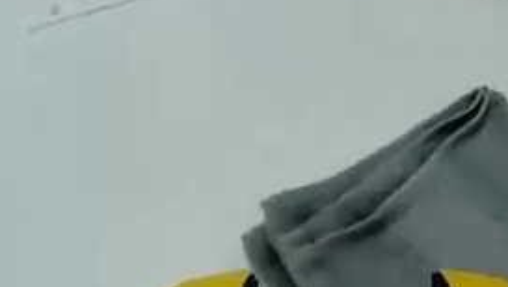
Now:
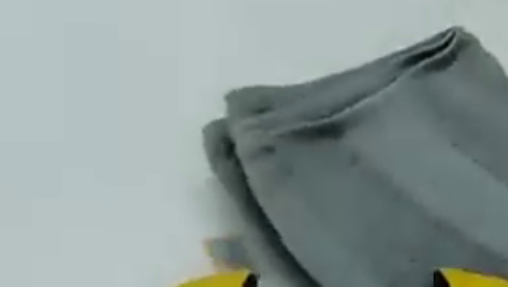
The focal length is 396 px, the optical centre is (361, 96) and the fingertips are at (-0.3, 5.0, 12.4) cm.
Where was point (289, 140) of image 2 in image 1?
[335, 247]
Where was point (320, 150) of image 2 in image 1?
[365, 248]
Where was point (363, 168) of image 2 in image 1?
[404, 257]
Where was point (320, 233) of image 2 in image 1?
out of view
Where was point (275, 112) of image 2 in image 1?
[317, 216]
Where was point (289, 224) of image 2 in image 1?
out of view
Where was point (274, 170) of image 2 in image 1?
[326, 282]
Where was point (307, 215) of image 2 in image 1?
out of view
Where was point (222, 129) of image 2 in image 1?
[264, 237]
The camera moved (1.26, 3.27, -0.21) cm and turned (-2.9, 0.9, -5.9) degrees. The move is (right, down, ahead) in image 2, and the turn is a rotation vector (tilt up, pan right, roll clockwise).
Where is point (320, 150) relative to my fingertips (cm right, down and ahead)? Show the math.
Same point in image 1: (365, 248)
Lens distortion: too large to triangulate
Depth ~ 17.3 cm
Right of the camera = (x - centre x) * depth / focal length = (320 - 361) * 17.3 / 396 = -1.8 cm
Down from the camera = (y - centre y) * depth / focal length = (150 - 96) * 17.3 / 396 = 2.4 cm
From the fingertips = (right, down, depth) - fingertips = (-1.8, 2.4, 17.3) - (-0.3, 5.0, 12.4) = (-1.5, -2.6, 4.9) cm
Would closing now pinch that exact spot? no
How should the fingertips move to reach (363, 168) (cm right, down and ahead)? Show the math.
Same point in image 1: (404, 257)
Lens distortion: too large to triangulate
Depth ~ 17.6 cm
Right of the camera = (x - centre x) * depth / focal length = (363 - 361) * 17.6 / 396 = 0.1 cm
Down from the camera = (y - centre y) * depth / focal length = (168 - 96) * 17.6 / 396 = 3.2 cm
From the fingertips = (right, down, depth) - fingertips = (0.1, 3.2, 17.6) - (-0.3, 5.0, 12.4) = (0.4, -1.8, 5.2) cm
Would closing now pinch that exact spot? no
